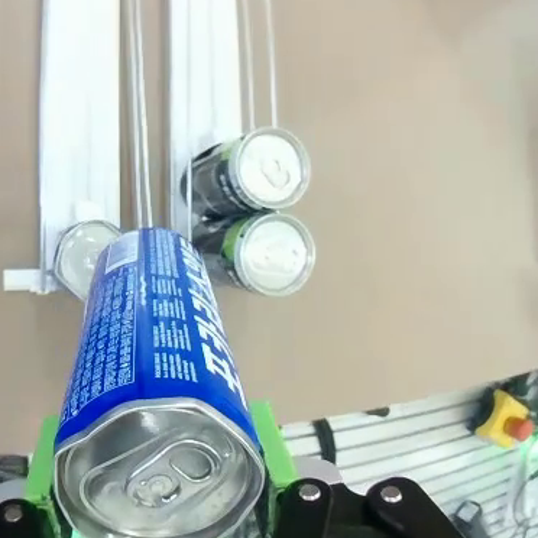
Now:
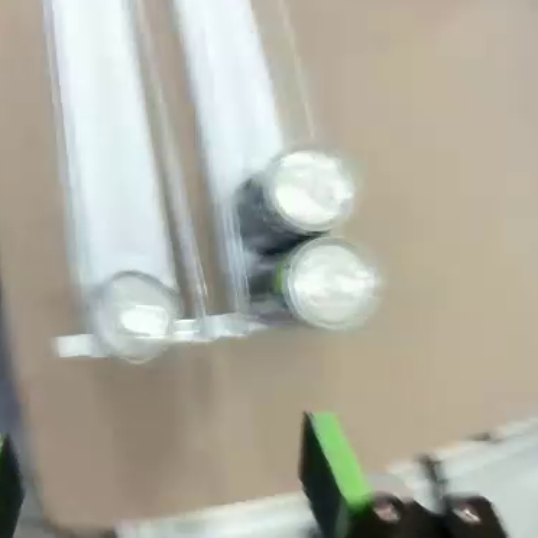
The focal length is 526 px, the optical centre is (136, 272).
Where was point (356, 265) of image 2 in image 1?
[297, 242]
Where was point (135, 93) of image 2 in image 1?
[113, 48]
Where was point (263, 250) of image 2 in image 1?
[210, 215]
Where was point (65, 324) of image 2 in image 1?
[11, 258]
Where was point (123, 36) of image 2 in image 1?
out of view
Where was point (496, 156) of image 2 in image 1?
[432, 167]
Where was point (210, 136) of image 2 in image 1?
[177, 101]
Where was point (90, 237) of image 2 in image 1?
[50, 179]
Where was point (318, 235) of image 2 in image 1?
[271, 211]
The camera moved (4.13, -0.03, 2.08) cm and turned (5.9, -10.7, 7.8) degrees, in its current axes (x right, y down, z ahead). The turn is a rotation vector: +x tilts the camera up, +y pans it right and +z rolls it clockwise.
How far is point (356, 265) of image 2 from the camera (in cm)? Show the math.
Same point in image 1: (297, 242)
Lens distortion: too large to triangulate
Depth ≈ 29.1 cm
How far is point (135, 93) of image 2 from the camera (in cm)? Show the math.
Same point in image 1: (113, 48)
Lens distortion: too large to triangulate
Depth ≈ 44.3 cm
